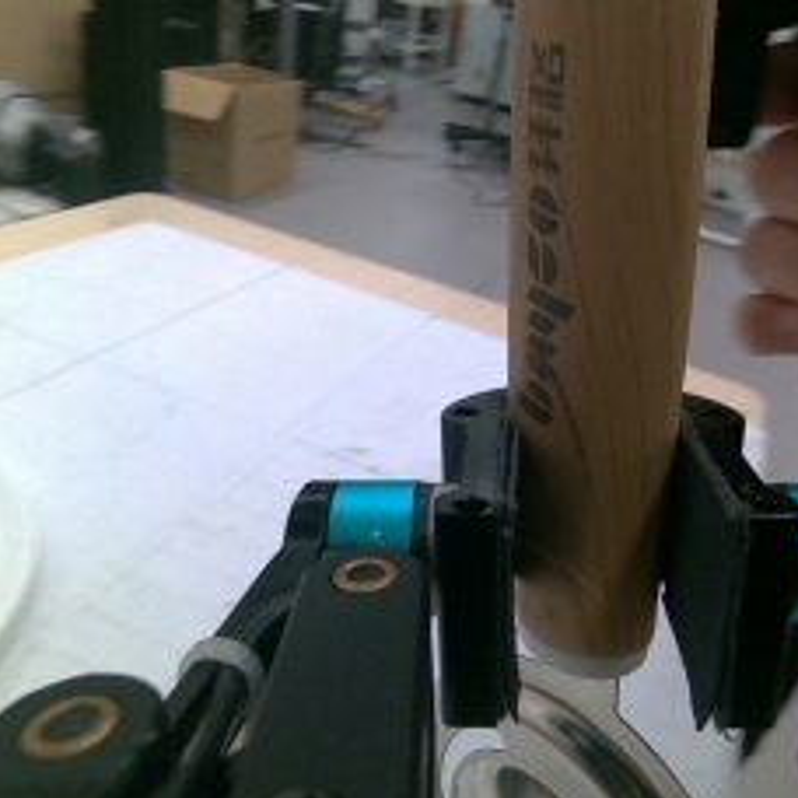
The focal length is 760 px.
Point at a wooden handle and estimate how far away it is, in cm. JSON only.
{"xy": [610, 54], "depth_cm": 7.6}
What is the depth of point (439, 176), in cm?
327.4
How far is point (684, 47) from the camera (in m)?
0.077
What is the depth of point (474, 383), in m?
0.484
